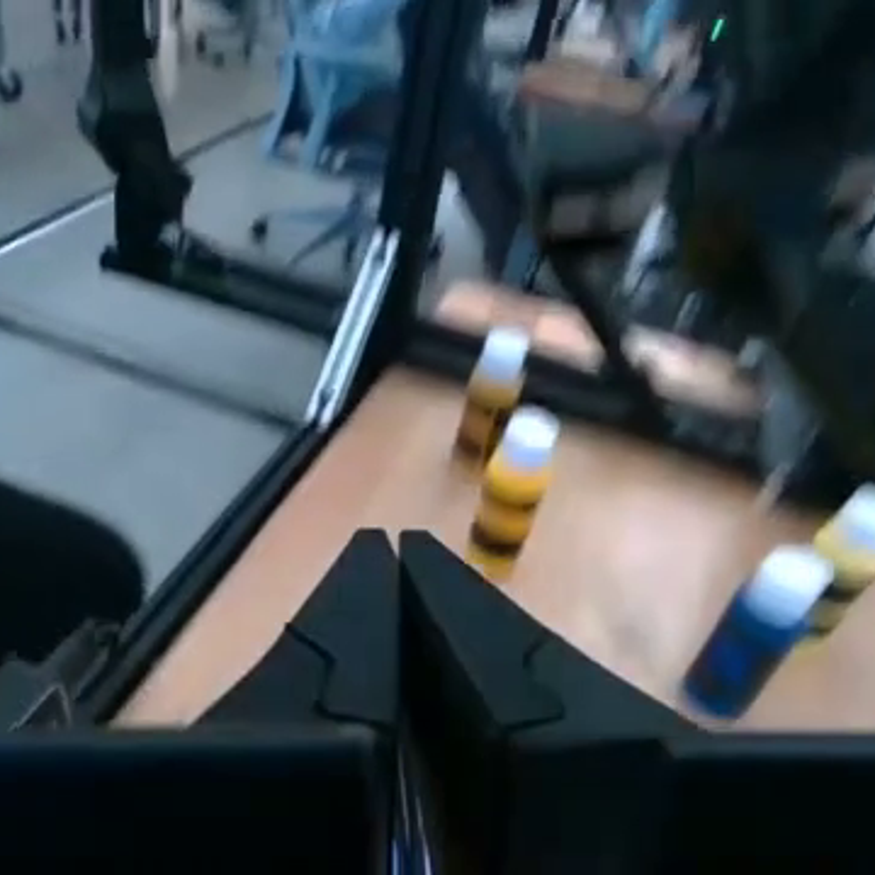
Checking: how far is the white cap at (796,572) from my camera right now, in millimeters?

approx. 365 mm

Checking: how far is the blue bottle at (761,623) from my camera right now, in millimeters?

approx. 372 mm

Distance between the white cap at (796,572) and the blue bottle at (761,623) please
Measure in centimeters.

approx. 2.9 cm

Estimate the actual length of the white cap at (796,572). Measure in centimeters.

approx. 4.1 cm

